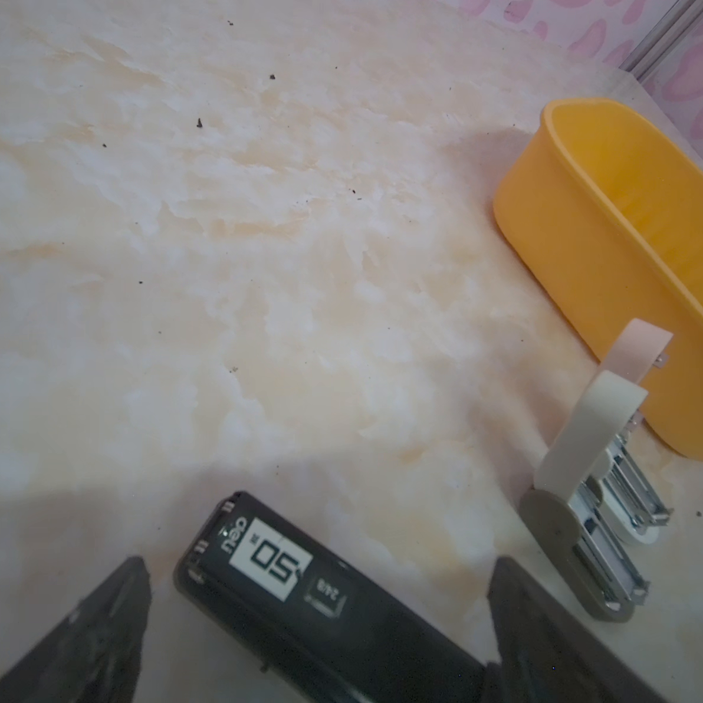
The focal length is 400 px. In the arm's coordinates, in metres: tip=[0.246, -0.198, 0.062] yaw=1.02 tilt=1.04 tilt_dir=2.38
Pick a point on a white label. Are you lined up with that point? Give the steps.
White label: pixel (271, 559)
Spot straight below the gripper: (294, 585)
Offset right in the image ≈ -0.006 m
Offset up in the image ≈ 0.006 m
Image right, in the arm's axes = (cos(yaw), sin(yaw)) = (cos(1.02), sin(1.02)) = (0.523, 0.852)
Image up, in the arm's axes = (-sin(yaw), cos(yaw)) = (-0.852, 0.523)
Move = offset right * image right + offset up * image up = -0.006 * (0.523, 0.852) + 0.006 * (-0.852, 0.523) = (-0.008, -0.002) m
Goal = tip + move = (0.246, -0.198) + (-0.008, -0.002) = (0.238, -0.200) m
Distance to move = sqrt((-0.008)^2 + (-0.002)^2) = 0.008 m
Lined up (within 0.02 m)? 0.008 < 0.02, so yes
